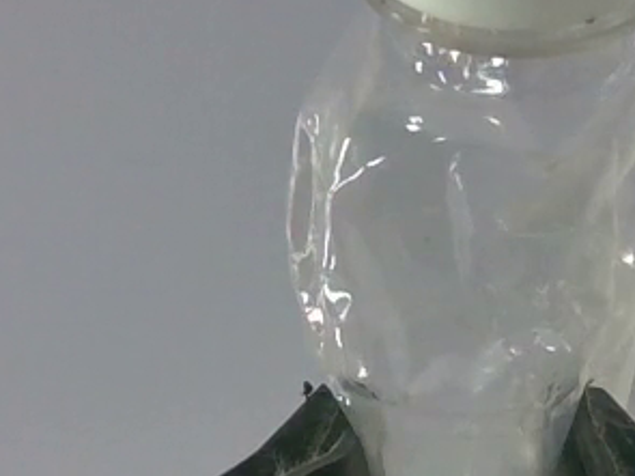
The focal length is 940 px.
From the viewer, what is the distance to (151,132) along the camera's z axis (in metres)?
0.368

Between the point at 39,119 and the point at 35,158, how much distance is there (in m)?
0.021

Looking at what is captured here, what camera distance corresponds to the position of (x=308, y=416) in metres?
0.125

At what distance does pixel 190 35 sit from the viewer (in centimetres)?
33.5

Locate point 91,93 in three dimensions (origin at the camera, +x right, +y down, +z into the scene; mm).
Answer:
(-78, -51, 356)

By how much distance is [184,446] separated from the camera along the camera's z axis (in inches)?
21.07

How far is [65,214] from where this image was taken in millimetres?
404

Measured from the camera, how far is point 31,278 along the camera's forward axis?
0.434 meters

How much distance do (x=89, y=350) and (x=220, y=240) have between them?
0.346 ft

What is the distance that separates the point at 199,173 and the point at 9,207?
8.1 cm

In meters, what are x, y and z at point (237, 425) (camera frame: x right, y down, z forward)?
(-0.041, 0.101, 0.516)

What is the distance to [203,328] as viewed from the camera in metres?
0.454

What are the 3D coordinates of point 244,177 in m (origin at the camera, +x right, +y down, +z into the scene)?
(-0.027, -0.023, 0.382)

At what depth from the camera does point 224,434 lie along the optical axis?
1.719 ft

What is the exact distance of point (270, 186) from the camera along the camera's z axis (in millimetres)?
383
